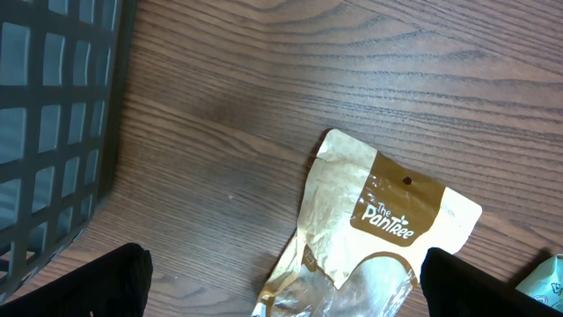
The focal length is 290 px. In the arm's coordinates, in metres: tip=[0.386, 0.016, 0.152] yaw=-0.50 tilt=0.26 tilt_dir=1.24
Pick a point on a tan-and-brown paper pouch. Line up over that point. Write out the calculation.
Tan-and-brown paper pouch: pixel (380, 214)
Spot straight below the gripper: (289, 162)
Offset right in the image ≈ 0.073 m
Offset up in the image ≈ -0.034 m
Image right, in the arm's axes = (cos(yaw), sin(yaw)) = (cos(-0.50), sin(-0.50)) = (0.878, -0.479)
Image up, in the arm's axes = (-sin(yaw), cos(yaw)) = (0.479, 0.878)
Move = offset right × image right + offset up × image up = 0.073 × (0.878, -0.479) + (-0.034) × (0.479, 0.878) = (0.048, -0.065) m
Goal = tip + move = (0.386, 0.016) + (0.048, -0.065) = (0.434, -0.049) m
Length of the move = √(0.048² + (-0.065)²) = 0.081 m
Lined up before moving (within 0.02 m)? 0.081 ≥ 0.02, so no
